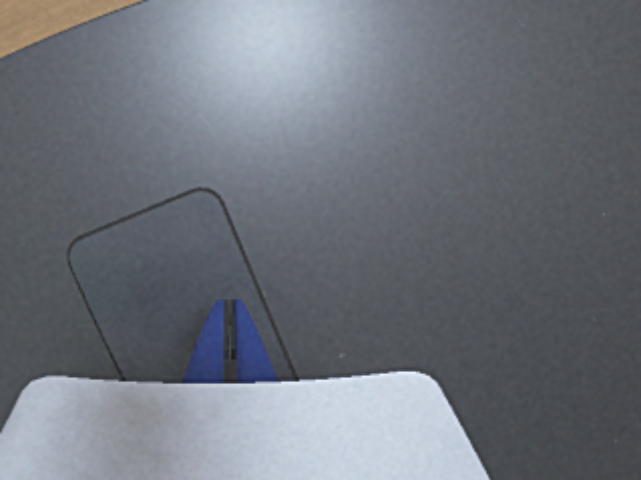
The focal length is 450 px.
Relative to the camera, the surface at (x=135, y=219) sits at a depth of 164 mm.
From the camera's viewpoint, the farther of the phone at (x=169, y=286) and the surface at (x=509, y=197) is the surface at (x=509, y=197).
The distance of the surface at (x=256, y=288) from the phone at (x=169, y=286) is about 35 mm.
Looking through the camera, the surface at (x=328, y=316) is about 197 mm away.
